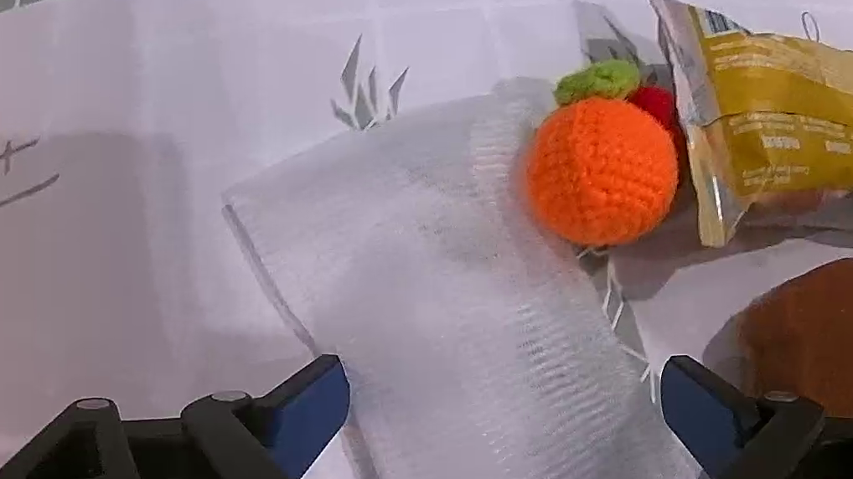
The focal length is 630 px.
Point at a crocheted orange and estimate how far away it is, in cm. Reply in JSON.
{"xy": [602, 171], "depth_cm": 15.6}
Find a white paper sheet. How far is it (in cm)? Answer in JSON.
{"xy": [85, 95], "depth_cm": 16.4}
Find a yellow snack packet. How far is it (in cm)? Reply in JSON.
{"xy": [780, 112], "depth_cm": 17.4}
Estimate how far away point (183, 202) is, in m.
0.162
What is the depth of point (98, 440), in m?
0.075
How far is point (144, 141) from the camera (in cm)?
16.5
